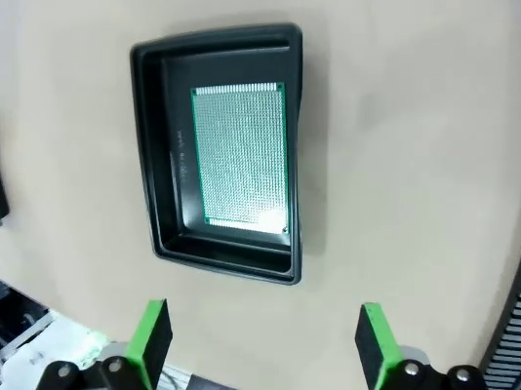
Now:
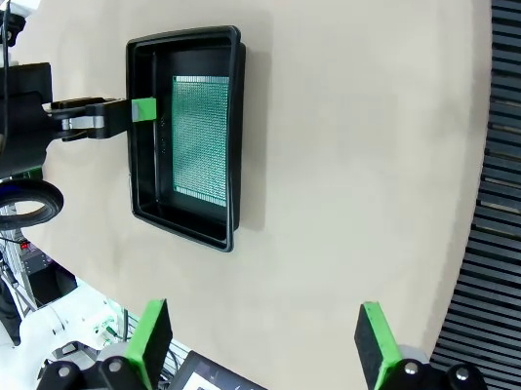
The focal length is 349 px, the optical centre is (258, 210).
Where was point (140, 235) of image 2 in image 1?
[151, 268]
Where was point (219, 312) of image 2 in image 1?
[258, 343]
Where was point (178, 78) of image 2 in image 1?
[201, 90]
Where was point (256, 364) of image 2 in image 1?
[302, 388]
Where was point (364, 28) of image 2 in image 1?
[441, 39]
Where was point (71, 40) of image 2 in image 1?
[42, 44]
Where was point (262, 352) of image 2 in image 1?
[312, 376]
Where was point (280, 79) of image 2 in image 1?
[344, 89]
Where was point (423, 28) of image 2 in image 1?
[499, 44]
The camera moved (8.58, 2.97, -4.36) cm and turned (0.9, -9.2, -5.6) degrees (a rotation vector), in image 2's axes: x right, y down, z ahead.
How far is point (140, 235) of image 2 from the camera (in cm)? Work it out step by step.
In image 1: (151, 268)
Lens distortion: small
Corrected for the turn = (151, 268) rotated by (-0.9, 9.2, 5.6) degrees = (204, 264)
Disparity in x = 204 − 140 = 64 px
Pixels from centre = 204 − 258 = -54 px
Depth = (focal length × move right − pixels from centre × move ahead) / disparity = (349 × 8.58 − (-54) × (-4.36)) / 64 = (2994.42 − 235.44) / 64 = 2758.98 / 64 = 43.1 cm
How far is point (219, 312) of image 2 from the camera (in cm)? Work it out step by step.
In image 1: (258, 343)
Lens distortion: too large to triangulate
Depth by eye ≈ 38.3 cm
